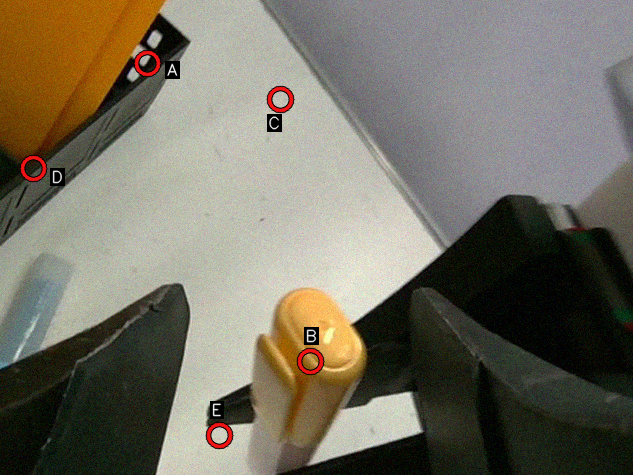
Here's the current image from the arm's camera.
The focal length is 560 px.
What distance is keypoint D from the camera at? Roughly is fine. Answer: 29 centimetres
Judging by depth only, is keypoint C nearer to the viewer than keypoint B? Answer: no
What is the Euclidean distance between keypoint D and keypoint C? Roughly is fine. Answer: 32 centimetres
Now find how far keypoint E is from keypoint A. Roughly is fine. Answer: 27 centimetres
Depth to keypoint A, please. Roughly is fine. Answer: 41 centimetres
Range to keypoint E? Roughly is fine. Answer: 38 centimetres
